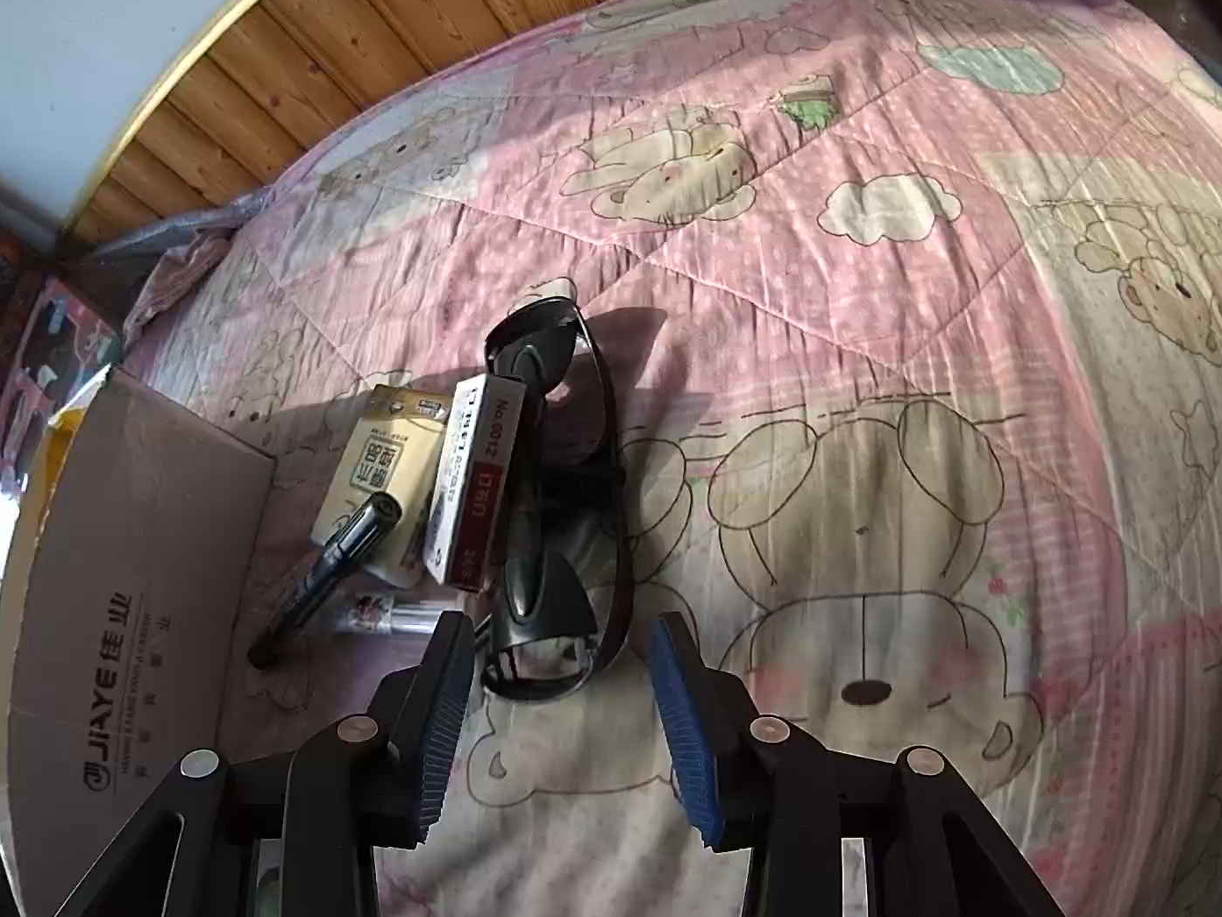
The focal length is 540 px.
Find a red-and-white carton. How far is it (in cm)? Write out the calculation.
Location: (478, 485)
Endpoints: (449, 585), (492, 375)
Size in pixels = sqrt((492 - 449)^2 + (585 - 375)^2) = 214 px
Actual size ≈ 6.8 cm
Distance from the camera = focal length * actual size / size in pixels = 540 * 6.8 / 214 = 17.2 cm
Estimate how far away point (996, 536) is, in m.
0.120
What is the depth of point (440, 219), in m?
0.310
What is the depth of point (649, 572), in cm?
16.8
